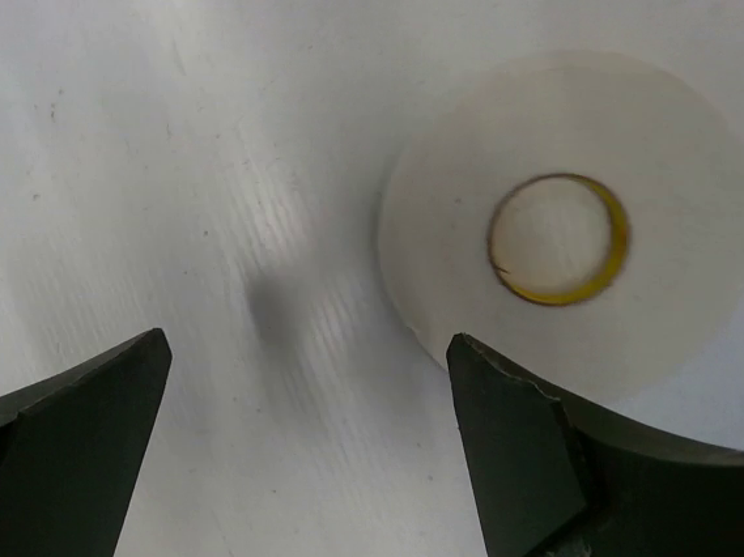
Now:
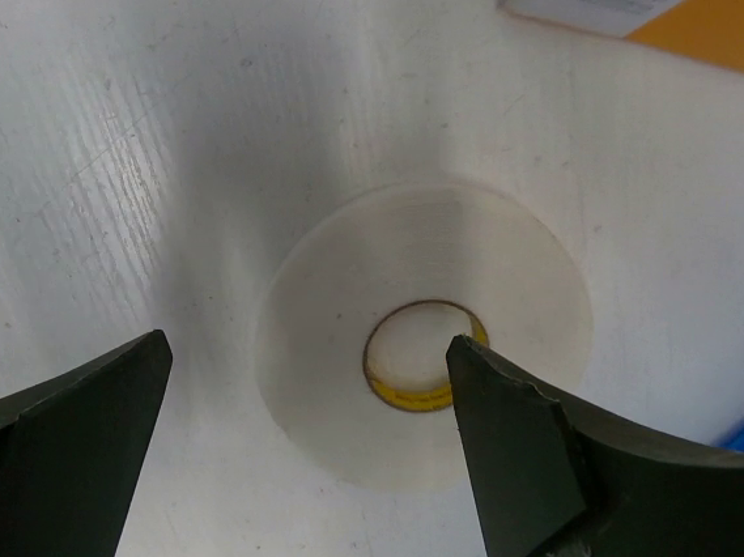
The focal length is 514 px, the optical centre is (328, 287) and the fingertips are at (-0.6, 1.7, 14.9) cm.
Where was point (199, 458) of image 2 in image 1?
[339, 374]
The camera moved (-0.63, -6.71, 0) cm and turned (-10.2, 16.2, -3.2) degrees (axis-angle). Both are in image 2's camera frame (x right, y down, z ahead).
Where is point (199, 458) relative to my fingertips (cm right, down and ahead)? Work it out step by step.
In image 1: (339, 374)
Lens distortion: small
With the camera's turn undone = (339, 374) rotated by (10.2, -16.2, 3.2) degrees = (189, 279)
Disparity in y = 279 - 458 = -179 px
Pixels from centre = 279 - 287 = -8 px
Depth = (focal length * move down - pixels from centre * move ahead) / disparity = (514 * (-6.71) - (-8) * 0) / (-179) = (-3448.94 - 0) / (-179) = -3448.94 / (-179) = 19.3 cm
Right of the camera = (x - centre x) * depth / focal length = (199 - 328) * 19.3 / 514 = -4.8 cm
Down from the camera = (y - centre y) * depth / focal length = (458 - 287) * 19.3 / 514 = 6.4 cm
From the fingertips = (right, down, depth) - fingertips = (-4.8, 6.4, 19.3) - (-0.6, 1.7, 14.9) = (-4.2, 4.7, 4.4) cm
Would closing now pinch that exact spot? no
